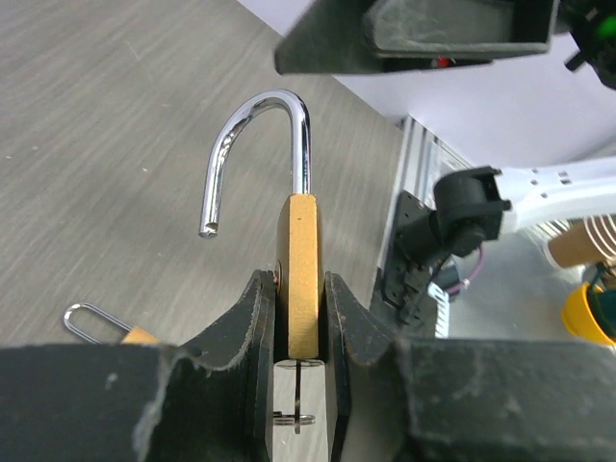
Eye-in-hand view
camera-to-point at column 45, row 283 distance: 28.6 centimeters
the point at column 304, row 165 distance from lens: 13.5 centimeters
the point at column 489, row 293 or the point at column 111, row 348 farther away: The point at column 489, row 293
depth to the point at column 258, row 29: 58.9 centimeters
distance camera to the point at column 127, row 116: 39.0 centimeters
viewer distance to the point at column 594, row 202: 39.0 centimeters
